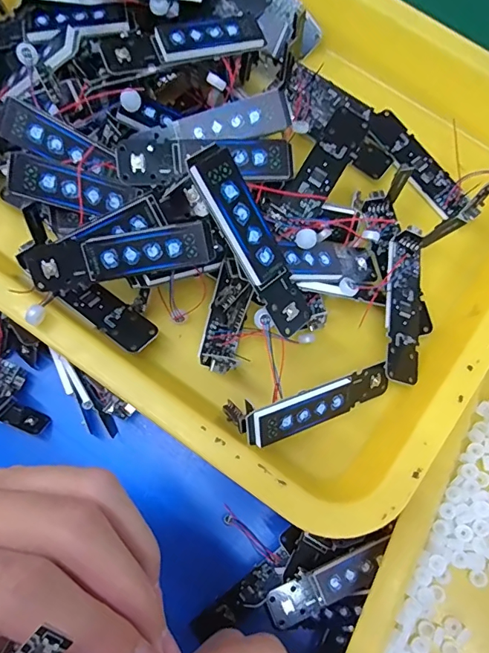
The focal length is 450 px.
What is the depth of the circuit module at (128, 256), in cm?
19.6
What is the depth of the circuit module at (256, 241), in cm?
18.0
